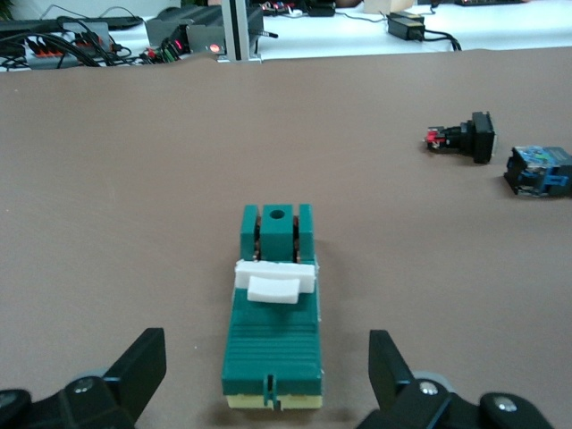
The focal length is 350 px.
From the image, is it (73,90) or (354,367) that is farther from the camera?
(73,90)

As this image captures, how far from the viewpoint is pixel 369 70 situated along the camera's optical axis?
0.58 metres

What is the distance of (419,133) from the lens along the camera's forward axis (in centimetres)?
38.9

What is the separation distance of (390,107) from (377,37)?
0.48m

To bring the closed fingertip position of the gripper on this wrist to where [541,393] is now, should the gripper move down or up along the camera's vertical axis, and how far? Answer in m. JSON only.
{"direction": "down", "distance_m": 0.022}

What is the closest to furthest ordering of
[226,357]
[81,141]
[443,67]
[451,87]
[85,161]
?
[226,357]
[85,161]
[81,141]
[451,87]
[443,67]

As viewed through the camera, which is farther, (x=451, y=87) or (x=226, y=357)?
(x=451, y=87)

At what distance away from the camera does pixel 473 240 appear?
0.25m

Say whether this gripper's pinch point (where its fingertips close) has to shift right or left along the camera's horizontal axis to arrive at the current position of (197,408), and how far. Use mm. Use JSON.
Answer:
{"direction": "left", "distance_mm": 33}

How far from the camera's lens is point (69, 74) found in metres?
0.62

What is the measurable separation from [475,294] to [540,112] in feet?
1.13

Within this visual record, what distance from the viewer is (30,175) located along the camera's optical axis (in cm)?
34.1

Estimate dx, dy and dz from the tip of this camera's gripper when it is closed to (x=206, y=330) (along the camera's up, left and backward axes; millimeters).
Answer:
(-2, 37, -33)

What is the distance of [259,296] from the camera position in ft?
0.50

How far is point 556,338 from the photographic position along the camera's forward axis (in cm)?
18.7

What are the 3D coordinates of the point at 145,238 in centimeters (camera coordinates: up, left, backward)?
(-1.5, 10.9, -26.1)

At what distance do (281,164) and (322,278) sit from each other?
152mm

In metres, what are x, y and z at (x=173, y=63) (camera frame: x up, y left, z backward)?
(0.292, 0.217, -0.651)

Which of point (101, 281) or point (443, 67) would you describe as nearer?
point (101, 281)

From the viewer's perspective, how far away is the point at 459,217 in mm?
271

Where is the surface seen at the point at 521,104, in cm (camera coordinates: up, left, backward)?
(15.0, -30.6, -45.2)

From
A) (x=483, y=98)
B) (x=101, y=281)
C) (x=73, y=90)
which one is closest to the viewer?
(x=101, y=281)

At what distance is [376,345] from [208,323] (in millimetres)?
104

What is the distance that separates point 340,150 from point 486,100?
252 millimetres

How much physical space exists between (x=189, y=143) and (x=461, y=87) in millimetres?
402

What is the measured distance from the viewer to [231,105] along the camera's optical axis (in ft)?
1.56

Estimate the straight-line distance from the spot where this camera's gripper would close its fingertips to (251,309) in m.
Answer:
0.02
